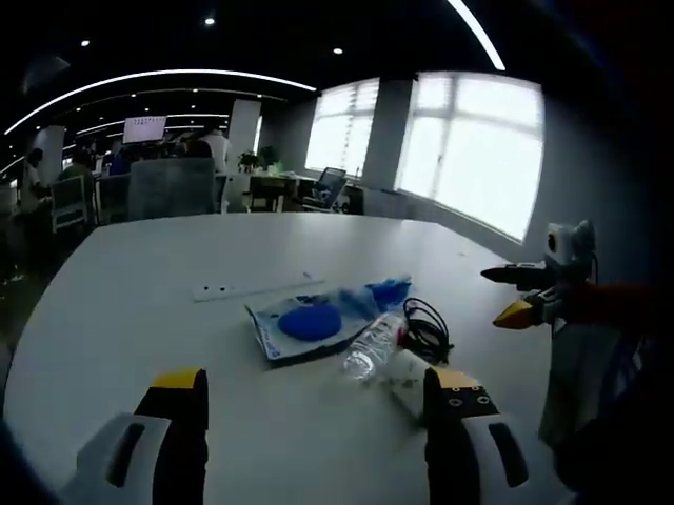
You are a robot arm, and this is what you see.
[request] Who's farther from the camera here, the spot at pixel 443,397 or the spot at pixel 375,453?
[reply] the spot at pixel 375,453
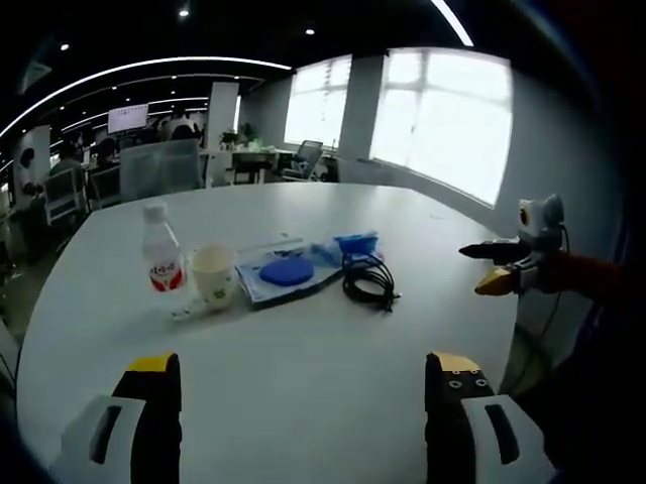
[request] Who's farther from the camera here, the spot at pixel 288,75 or the spot at pixel 352,257?
[reply] the spot at pixel 288,75
